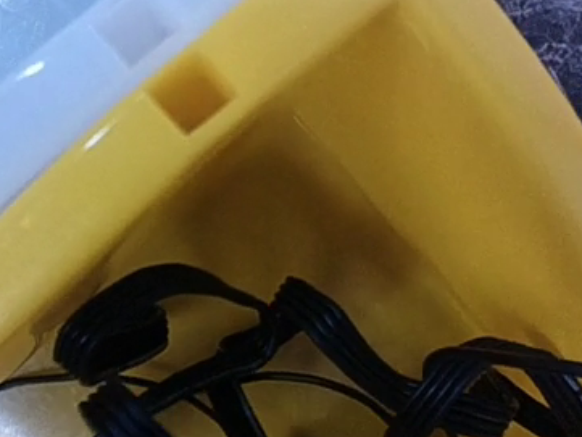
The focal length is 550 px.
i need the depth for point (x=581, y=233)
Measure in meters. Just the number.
0.062
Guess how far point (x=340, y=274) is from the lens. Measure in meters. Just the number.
0.135
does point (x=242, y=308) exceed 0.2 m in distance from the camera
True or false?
false
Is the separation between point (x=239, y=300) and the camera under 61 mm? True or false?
false
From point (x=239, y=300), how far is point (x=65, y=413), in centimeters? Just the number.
5.3
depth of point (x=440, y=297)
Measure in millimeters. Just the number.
140
